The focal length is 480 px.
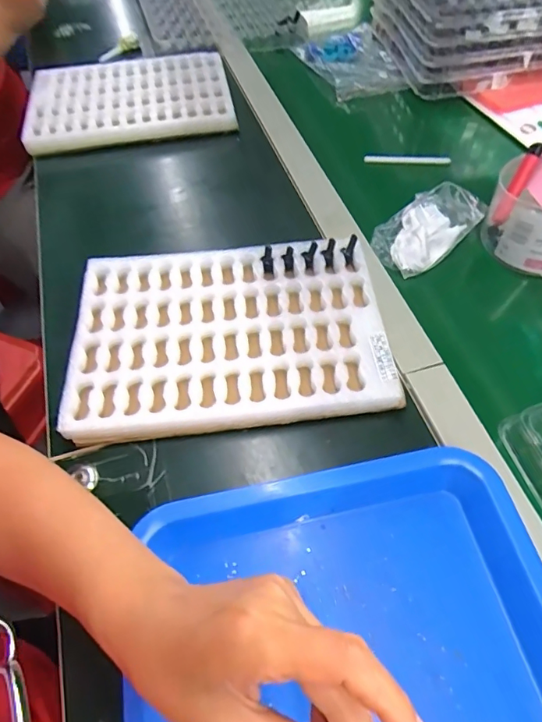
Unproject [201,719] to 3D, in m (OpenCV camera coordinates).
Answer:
(-0.029, 0.150, 0.201)

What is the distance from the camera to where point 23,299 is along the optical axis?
4.577ft

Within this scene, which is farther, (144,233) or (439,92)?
(439,92)

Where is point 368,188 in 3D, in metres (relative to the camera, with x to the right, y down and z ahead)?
(0.229, -0.406, 1.134)

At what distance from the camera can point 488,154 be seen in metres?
0.756

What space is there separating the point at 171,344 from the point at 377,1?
669 millimetres

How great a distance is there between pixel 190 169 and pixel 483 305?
0.398 meters

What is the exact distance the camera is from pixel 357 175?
3.678 feet

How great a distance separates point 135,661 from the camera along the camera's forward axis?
21.9 cm

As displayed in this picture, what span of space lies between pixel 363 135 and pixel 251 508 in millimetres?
881

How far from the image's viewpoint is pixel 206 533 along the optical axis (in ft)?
1.081

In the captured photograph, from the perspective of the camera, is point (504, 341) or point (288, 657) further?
point (504, 341)

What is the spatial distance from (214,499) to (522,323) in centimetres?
44.9

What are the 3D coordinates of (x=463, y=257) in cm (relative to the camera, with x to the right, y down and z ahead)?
(22.4, -12.0, 55.9)

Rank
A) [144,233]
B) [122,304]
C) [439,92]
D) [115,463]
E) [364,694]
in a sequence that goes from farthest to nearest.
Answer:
[439,92] → [144,233] → [122,304] → [115,463] → [364,694]

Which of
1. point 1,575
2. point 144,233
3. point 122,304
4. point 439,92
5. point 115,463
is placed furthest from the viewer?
point 439,92

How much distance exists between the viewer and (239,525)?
0.336 m

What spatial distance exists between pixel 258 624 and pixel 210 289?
318 mm

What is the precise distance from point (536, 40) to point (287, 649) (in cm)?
78.8

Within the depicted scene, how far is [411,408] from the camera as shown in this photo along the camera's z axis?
0.403m

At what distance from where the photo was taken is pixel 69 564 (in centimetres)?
27.1

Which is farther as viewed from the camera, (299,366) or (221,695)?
(299,366)

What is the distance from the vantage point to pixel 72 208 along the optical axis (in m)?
0.659
